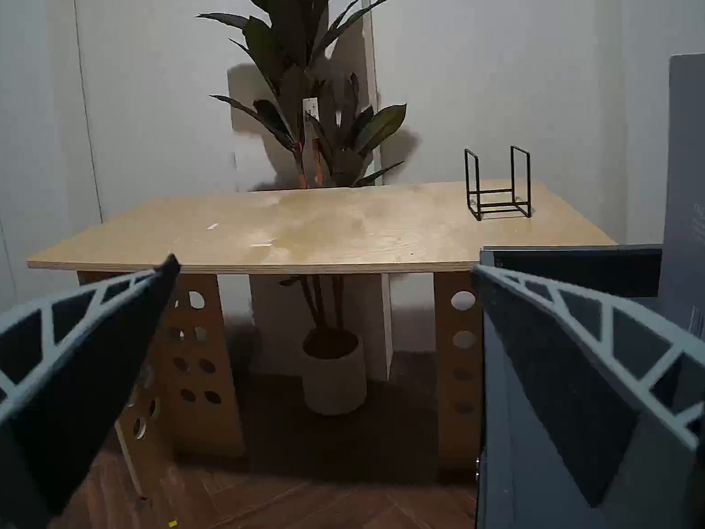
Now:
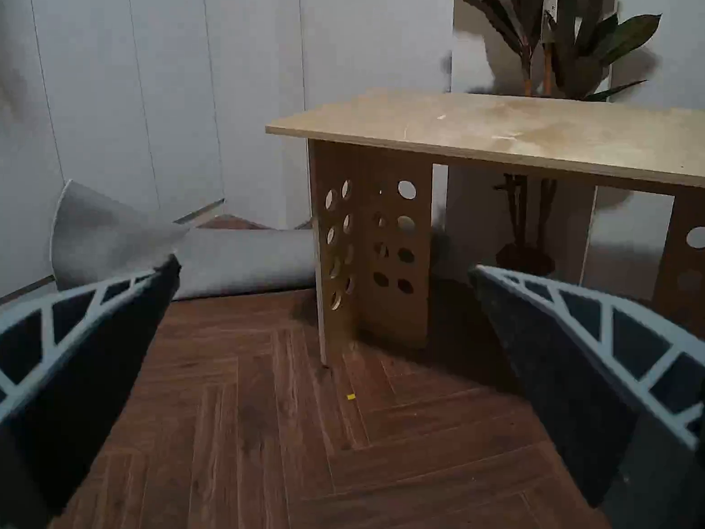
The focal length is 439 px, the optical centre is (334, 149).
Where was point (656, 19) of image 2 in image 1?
[403, 108]
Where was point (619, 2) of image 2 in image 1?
[377, 93]
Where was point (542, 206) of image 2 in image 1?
[335, 290]
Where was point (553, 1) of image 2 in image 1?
[313, 101]
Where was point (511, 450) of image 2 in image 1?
out of view
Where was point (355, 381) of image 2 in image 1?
[176, 506]
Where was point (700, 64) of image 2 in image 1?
[454, 137]
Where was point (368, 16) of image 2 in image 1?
[155, 119]
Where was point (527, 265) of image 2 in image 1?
[334, 346]
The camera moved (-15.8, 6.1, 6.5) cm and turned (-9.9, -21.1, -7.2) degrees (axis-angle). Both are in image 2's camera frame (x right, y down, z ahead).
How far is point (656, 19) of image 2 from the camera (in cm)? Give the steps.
Match in image 1: (403, 108)
Lens distortion: too large to triangulate
Depth ≈ 106.1 cm
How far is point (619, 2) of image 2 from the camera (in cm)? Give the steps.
Match in image 1: (377, 93)
Lens distortion: too large to triangulate
Depth ≈ 133.2 cm
